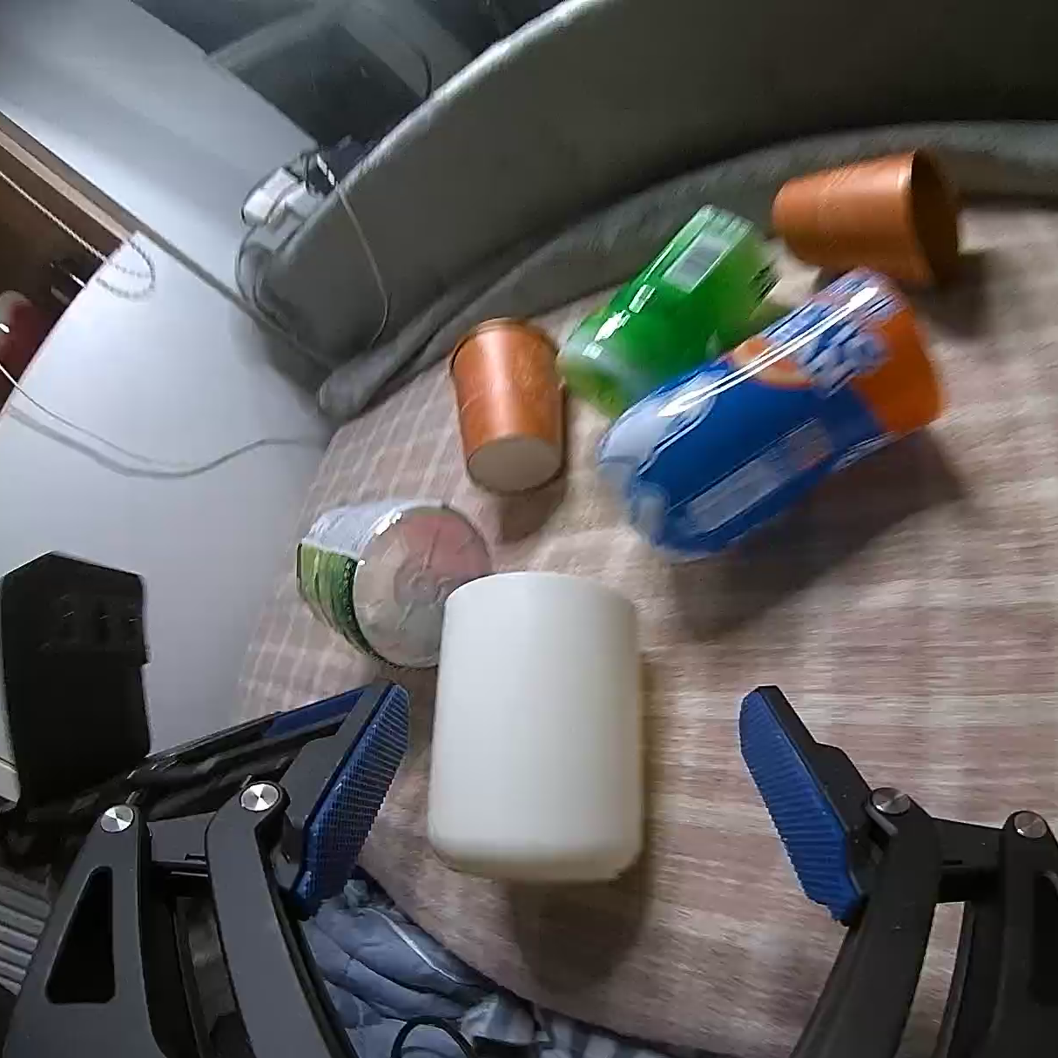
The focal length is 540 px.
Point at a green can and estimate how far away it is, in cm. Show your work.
Pixel: (380, 571)
Edges: (346, 638), (428, 501)
Size in the image = sqrt((428 - 346)**2 + (638 - 501)**2) = 160 px
Real size ~ 7.4 cm
Depth = focal length * real size / size in the image = 540 * 7.4 / 160 = 25.0 cm
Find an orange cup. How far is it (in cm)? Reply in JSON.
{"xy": [888, 214], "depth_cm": 16.4}
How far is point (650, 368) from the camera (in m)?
0.22
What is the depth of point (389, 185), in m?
0.36
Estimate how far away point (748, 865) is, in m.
0.15
